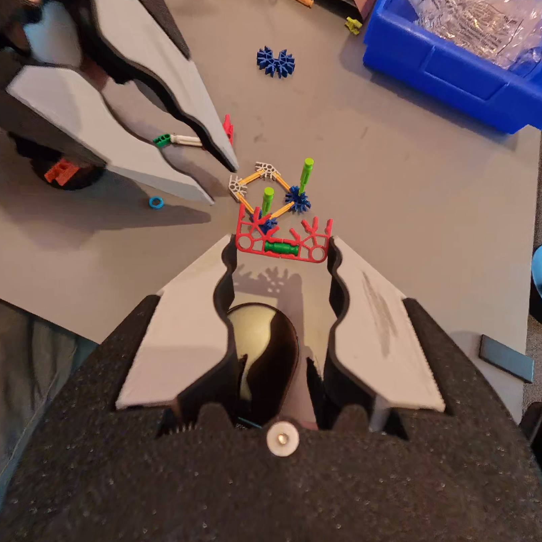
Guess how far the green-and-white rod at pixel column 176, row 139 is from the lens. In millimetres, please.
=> 219
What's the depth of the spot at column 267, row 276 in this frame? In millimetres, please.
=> 199
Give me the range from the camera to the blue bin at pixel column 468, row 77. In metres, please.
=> 0.242
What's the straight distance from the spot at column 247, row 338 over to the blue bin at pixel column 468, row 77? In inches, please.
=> 12.3
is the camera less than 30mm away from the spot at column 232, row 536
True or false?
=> False.
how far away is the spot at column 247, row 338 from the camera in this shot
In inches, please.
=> 7.0
